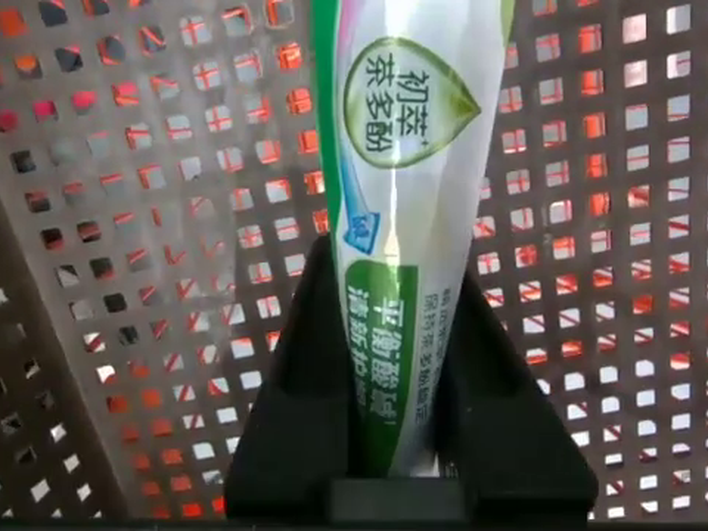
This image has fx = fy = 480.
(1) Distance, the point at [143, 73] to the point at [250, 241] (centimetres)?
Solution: 5.5cm
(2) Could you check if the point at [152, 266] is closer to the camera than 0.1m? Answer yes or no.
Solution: No
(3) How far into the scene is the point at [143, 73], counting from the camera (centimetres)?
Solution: 13.1cm
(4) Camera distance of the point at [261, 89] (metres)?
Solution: 0.133m
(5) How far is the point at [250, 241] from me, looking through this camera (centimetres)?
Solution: 14.9cm
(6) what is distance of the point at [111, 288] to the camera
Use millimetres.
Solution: 151mm
